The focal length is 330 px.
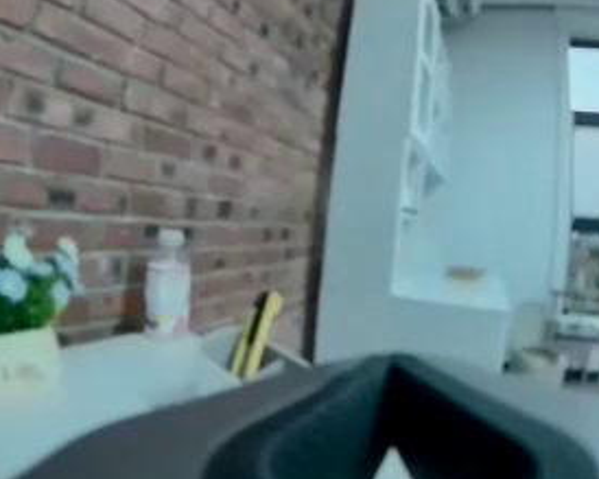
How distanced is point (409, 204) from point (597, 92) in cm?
207.2

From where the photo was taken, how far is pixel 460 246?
6.607ft

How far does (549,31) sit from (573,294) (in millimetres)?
1840

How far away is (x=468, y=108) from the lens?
1.922 meters

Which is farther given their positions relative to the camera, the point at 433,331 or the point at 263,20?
the point at 433,331

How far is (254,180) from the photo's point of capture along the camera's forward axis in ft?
2.772

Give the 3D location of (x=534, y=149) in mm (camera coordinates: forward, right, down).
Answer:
(1738, 1518, -571)

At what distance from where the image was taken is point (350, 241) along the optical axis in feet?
3.399

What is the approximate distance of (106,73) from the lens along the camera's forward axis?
0.480 metres

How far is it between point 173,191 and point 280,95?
1.372 feet

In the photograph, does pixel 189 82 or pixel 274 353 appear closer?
pixel 274 353

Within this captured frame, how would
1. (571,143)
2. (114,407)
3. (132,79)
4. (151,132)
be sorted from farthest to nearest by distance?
(571,143) → (151,132) → (132,79) → (114,407)

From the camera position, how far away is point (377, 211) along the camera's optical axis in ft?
3.236

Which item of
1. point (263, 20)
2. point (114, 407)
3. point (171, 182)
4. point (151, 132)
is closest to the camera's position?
point (114, 407)

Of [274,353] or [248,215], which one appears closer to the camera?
[274,353]

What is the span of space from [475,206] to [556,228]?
565 millimetres

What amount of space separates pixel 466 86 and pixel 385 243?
167.4 cm

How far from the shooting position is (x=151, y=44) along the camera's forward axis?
53.1cm

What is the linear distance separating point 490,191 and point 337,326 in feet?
4.970

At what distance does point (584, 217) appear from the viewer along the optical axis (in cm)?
176.7

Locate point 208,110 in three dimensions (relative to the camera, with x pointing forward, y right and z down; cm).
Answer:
(67.7, -20.0, -26.6)

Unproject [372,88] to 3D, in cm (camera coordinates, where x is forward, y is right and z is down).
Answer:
(98.5, 22.4, -49.3)

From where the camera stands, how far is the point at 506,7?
5.665 feet
